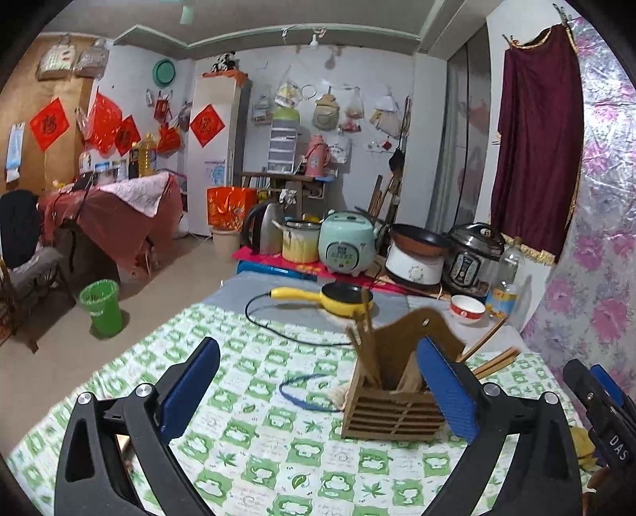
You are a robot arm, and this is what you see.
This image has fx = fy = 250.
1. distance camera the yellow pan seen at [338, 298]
65 cm, roughly.
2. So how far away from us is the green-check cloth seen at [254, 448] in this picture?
25 cm.
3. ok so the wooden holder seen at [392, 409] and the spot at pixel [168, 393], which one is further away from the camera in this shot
My answer is the wooden holder seen at [392, 409].
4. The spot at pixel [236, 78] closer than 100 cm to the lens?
no
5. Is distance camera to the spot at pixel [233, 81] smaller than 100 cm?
no
